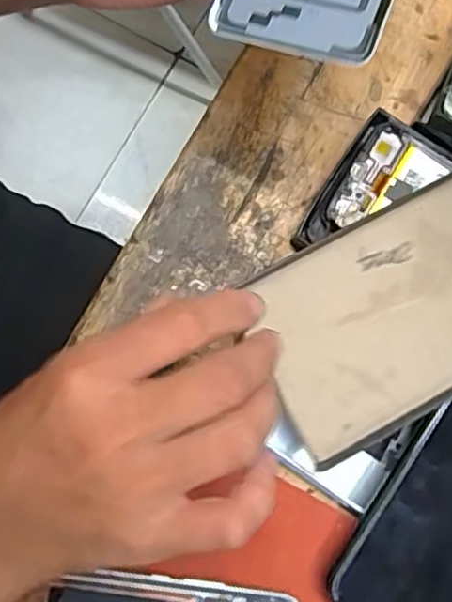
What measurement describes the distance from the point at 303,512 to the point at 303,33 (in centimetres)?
24.2

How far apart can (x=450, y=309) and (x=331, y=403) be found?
0.082 meters

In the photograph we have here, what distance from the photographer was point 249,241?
14.37 inches

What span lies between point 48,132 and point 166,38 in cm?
27.8

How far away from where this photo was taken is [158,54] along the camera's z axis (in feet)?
3.557

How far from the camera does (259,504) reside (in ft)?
0.843

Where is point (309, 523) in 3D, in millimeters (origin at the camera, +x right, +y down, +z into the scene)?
(42, 111, 354)

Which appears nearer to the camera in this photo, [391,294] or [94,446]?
[94,446]

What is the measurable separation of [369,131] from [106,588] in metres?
0.280

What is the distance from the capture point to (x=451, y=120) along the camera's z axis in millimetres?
355

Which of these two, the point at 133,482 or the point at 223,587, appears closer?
the point at 133,482

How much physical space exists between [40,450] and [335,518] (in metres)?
0.173

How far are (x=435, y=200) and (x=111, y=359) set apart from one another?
0.206m

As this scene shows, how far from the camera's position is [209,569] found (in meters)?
0.341

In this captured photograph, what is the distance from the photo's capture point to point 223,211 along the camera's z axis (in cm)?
36.5

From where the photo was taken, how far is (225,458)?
248 millimetres

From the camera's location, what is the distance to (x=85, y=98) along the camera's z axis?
3.457ft

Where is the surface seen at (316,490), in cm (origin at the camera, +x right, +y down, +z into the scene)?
(4.7, 9.5, 35.8)

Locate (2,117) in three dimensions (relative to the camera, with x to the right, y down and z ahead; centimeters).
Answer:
(-39.1, -32.2, 104.9)

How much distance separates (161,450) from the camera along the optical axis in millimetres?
248
